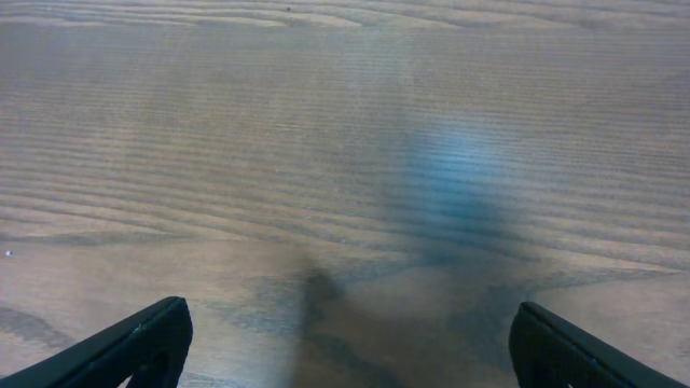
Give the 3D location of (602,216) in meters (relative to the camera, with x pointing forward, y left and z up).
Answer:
(0.186, -0.136, -0.012)

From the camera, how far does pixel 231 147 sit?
226 millimetres

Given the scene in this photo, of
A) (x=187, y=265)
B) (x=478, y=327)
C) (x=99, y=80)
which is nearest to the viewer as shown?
(x=478, y=327)

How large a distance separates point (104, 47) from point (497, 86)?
307mm

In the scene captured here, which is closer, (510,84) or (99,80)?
(510,84)

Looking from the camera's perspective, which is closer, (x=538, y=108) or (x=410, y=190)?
(x=410, y=190)

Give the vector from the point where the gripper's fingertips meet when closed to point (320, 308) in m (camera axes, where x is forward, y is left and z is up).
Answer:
(0.079, 0.013, -0.023)

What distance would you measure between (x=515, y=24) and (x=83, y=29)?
355 millimetres

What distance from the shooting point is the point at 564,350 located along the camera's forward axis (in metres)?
0.072

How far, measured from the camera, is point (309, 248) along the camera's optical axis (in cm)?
18.9

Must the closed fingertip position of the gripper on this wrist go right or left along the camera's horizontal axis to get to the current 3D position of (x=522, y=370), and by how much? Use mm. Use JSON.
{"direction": "right", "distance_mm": 46}

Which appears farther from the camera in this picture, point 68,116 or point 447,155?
point 68,116

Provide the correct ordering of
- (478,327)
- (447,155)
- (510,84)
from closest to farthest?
(478,327) → (447,155) → (510,84)

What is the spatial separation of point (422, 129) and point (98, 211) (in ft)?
0.672

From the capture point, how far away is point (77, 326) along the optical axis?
17.9 centimetres

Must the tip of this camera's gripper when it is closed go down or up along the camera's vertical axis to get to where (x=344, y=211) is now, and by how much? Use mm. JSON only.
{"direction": "up", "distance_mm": 24}

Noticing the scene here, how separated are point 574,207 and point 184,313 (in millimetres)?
194

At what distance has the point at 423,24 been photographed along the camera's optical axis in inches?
10.55

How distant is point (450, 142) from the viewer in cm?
21.5

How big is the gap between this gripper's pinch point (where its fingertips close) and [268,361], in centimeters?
9.1

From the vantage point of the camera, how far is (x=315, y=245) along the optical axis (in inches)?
7.49

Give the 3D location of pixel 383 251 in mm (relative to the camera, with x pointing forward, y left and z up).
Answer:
(186, -19, -30)

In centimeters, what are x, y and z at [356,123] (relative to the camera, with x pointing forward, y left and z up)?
(22.7, -0.5, 4.6)

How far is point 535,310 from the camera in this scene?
8.6cm

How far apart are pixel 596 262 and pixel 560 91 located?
0.379ft

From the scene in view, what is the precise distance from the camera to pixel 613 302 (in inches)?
6.51

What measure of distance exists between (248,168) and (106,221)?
8.9 cm
